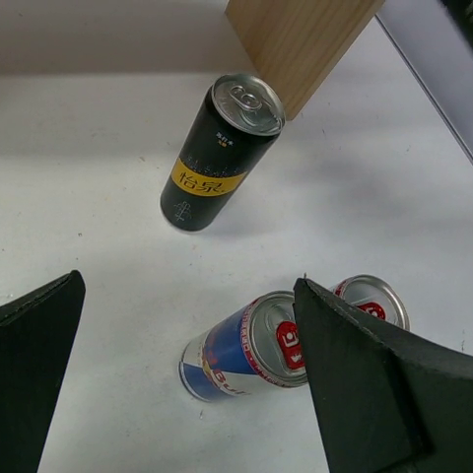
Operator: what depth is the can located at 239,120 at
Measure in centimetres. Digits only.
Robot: 25.1
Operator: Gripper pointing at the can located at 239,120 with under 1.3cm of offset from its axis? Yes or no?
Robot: No
